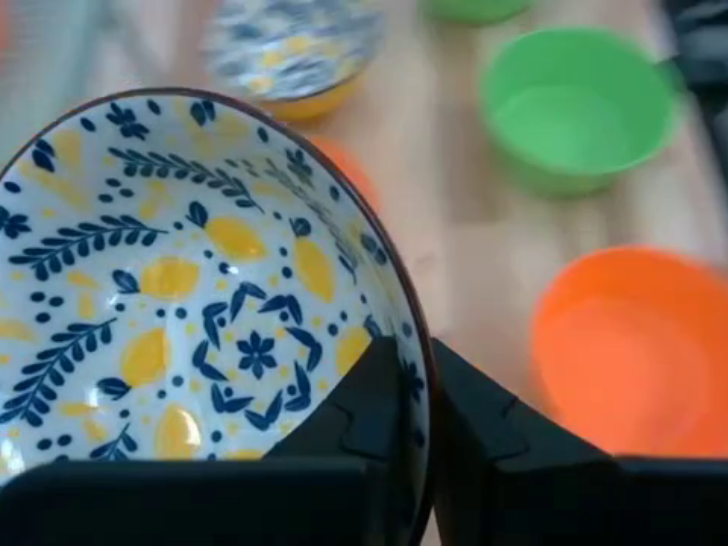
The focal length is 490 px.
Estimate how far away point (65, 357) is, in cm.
14.4
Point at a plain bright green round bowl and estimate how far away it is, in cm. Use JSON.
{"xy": [577, 91], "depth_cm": 35.8}
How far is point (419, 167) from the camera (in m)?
0.352
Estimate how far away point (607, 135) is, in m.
0.343
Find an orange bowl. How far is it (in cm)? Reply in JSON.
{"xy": [657, 348], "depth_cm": 28.1}
